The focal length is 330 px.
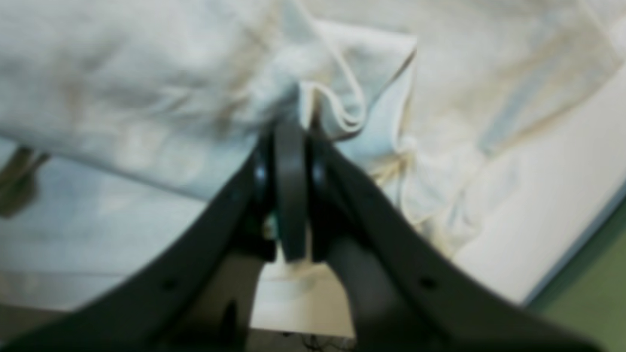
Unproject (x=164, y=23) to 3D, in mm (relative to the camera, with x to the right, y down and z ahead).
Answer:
(-46, -47, 99)

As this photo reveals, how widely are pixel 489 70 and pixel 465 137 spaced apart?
0.029 meters

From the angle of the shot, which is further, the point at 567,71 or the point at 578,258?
the point at 578,258

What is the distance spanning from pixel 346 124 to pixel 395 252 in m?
0.062

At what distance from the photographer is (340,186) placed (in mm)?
88

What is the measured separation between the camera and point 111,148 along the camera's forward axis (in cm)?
10.9

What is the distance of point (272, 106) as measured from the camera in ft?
0.375

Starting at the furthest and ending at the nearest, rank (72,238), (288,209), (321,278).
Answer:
(321,278)
(72,238)
(288,209)

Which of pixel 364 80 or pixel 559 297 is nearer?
pixel 364 80

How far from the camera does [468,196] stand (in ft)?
0.541

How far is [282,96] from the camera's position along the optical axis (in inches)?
4.46

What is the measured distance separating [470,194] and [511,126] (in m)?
0.037

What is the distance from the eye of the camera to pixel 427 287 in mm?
62

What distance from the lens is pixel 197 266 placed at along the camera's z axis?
6.5 centimetres

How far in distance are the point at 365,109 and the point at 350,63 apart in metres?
0.017

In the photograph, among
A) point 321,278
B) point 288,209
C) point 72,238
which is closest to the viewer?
point 288,209

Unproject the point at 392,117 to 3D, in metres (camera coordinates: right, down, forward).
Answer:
(0.029, -0.022, 0.120)

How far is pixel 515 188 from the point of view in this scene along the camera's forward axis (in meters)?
0.170

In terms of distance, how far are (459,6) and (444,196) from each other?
0.255 feet

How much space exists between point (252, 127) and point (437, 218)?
0.332 feet

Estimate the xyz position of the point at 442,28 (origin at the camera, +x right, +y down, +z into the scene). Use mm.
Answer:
(48, -54, 121)

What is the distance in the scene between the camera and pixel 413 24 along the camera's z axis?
0.377ft

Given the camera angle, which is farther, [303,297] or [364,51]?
[303,297]
